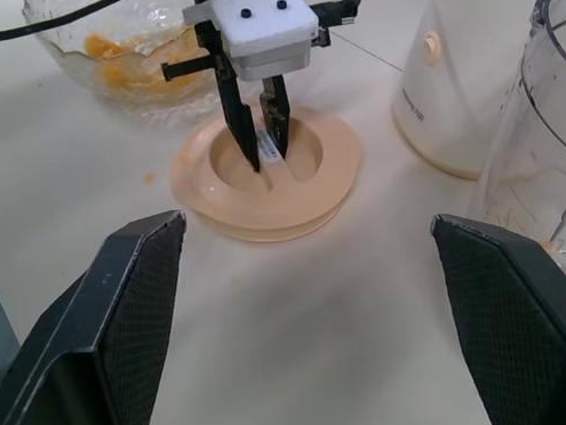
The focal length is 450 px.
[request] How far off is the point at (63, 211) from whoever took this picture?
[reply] about 317 millimeters
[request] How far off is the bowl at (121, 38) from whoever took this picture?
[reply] about 437 millimeters
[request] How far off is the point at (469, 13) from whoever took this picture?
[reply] about 266 millimeters
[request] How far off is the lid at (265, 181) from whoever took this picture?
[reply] about 310 millimeters
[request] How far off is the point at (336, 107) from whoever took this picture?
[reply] about 390 millimeters
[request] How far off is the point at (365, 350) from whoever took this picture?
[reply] about 253 millimeters
